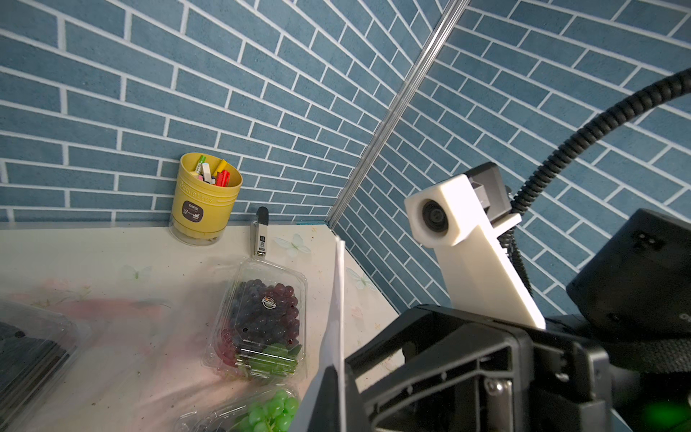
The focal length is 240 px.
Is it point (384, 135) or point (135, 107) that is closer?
point (135, 107)

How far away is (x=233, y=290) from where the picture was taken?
423mm

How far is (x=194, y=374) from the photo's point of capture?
36.0cm

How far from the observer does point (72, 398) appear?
28.1cm

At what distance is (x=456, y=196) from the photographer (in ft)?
0.359

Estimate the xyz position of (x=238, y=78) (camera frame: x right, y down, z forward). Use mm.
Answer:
(-192, -277, 467)

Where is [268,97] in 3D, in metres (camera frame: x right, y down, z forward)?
(-0.151, -0.273, 0.525)

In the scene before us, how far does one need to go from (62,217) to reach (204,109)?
30.9 cm

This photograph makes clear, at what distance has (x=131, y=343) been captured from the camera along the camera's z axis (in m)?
0.348

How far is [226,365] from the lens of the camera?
35.1 cm

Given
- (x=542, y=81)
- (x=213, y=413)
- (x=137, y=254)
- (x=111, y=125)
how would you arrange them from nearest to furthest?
(x=213, y=413) < (x=111, y=125) < (x=137, y=254) < (x=542, y=81)

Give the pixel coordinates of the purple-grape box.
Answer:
[261, 321]

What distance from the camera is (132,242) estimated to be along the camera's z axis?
1.512 ft

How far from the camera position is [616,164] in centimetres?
49.6

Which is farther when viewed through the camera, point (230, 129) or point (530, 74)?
point (530, 74)

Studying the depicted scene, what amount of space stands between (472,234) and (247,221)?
2.229ft

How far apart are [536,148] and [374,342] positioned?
67.5 cm

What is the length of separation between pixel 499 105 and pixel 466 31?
0.228 meters
